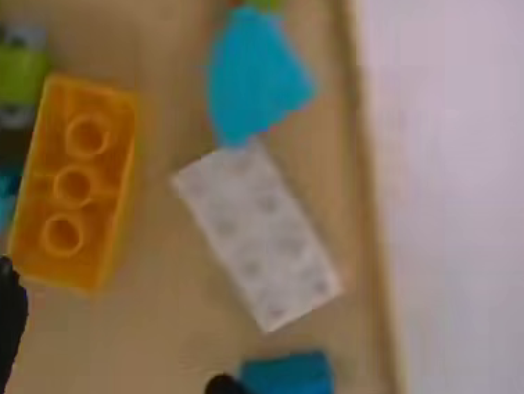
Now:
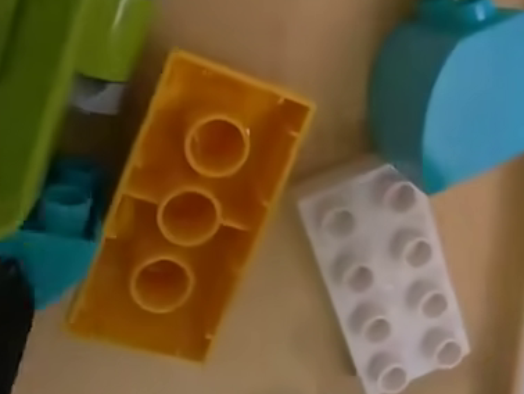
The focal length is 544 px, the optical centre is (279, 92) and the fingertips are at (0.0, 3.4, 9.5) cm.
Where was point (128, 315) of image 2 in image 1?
[43, 259]
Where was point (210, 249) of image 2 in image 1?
[92, 206]
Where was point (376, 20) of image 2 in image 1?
[206, 37]
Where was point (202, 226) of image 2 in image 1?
[84, 193]
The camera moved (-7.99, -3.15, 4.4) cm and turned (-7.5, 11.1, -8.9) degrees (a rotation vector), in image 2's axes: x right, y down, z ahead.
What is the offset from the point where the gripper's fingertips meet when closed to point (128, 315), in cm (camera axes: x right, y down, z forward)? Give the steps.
Match in image 1: (43, 259)
Lens distortion: small
With the camera's turn undone = (43, 259) rotated by (7.5, -11.1, 8.9) degrees = (-107, 148)
Shift in x = -107 − 128 = -235 px
Pixels from centre = -107 − 279 = -386 px
Depth = (focal length × move right − pixels from centre × move ahead) / shift = (544 × (-7.99) − (-386) × 4.4) / (-235) = (-4346.56 − (-1698.4)) / (-235) = -2648.16 / (-235) = 11.3 cm
Right of the camera = (x − centre x) × depth / focal length = (128 − 279) × 11.3 / 544 = -3.1 cm
Down from the camera = (y − centre y) × depth / focal length = (315 − 92) × 11.3 / 544 = 4.6 cm
Offset = (right, down, depth) − fingertips = (-3.1, 4.6, 11.3) − (0.0, 3.4, 9.5) = (-3.1, 1.2, 1.8) cm
Is that point where the fingertips would close? no
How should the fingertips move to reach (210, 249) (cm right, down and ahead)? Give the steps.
Match in image 1: (92, 206)
Lens distortion: small
With the camera's turn undone = (92, 206) rotated by (7.5, -11.1, 8.9) degrees = (-43, 99)
Shift in x = -43 − 210 = -253 px
Pixels from centre = -43 − 279 = -322 px
Depth = (focal length × move right − pixels from centre × move ahead) / shift = (544 × (-7.99) − (-322) × 4.4) / (-253) = (-4346.56 − (-1416.8)) / (-253) = -2929.76 / (-253) = 11.6 cm
Right of the camera = (x − centre x) × depth / focal length = (210 − 279) × 11.6 / 544 = -1.5 cm
Down from the camera = (y − centre y) × depth / focal length = (249 − 92) × 11.6 / 544 = 3.3 cm
Offset = (right, down, depth) − fingertips = (-1.5, 3.3, 11.6) − (0.0, 3.4, 9.5) = (-1.5, -0.1, 2.1) cm
Is that point where the fingertips would close? no
